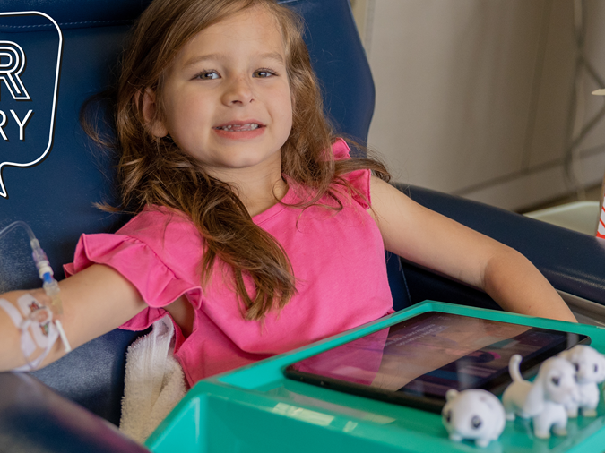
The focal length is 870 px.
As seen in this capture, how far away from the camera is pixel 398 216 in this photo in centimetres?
105

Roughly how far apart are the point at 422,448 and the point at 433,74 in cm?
190

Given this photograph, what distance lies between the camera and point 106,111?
3.11ft

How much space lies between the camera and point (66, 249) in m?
0.86

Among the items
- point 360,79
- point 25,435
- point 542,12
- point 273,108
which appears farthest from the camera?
point 542,12

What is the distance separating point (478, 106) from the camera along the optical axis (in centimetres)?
252

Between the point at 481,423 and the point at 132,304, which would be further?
the point at 132,304

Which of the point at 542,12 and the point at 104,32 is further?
the point at 542,12

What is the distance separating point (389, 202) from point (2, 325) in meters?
0.54

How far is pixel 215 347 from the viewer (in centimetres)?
90

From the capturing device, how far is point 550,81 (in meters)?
2.78

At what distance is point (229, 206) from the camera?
94cm

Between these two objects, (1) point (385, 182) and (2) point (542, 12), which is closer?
(1) point (385, 182)

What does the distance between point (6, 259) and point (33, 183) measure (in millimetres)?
92

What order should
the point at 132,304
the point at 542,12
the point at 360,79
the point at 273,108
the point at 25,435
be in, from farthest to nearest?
the point at 542,12 → the point at 360,79 → the point at 273,108 → the point at 132,304 → the point at 25,435

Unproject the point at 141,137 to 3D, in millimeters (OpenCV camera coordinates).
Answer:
(-178, -99, 951)

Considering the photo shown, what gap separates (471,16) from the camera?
7.80ft

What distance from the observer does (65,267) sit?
2.68 feet

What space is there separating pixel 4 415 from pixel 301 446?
0.20 m

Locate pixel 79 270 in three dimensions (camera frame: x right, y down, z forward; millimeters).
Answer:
(-214, 43, 821)

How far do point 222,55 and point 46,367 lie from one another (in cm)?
37

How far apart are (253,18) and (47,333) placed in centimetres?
45

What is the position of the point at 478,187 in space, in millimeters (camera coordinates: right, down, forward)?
(519, -116, 2650)
